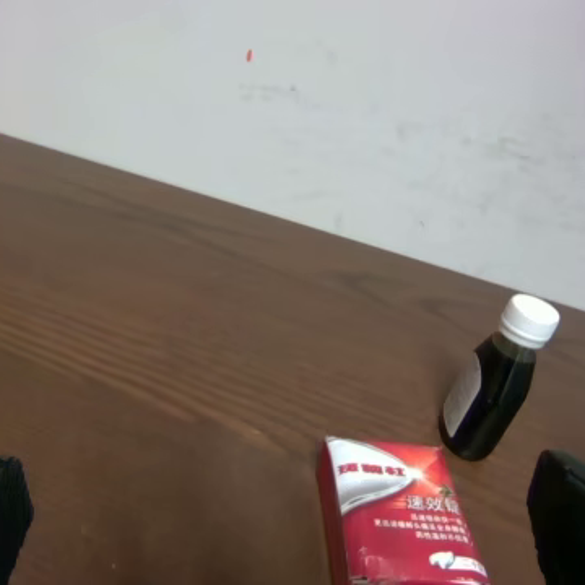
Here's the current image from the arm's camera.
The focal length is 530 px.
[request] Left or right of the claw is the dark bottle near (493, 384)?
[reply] right
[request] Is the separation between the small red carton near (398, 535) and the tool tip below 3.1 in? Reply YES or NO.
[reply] NO.
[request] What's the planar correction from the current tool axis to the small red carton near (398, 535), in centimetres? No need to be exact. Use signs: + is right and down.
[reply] 6, 14
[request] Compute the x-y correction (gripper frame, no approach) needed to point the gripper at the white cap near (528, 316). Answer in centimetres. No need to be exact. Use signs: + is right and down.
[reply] 15, 8
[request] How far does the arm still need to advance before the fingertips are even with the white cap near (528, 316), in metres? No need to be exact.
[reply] 0.20
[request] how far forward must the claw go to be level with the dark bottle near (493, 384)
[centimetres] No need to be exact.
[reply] 20
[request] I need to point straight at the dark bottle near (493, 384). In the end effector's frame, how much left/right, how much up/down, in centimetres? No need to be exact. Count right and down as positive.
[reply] 14, 12
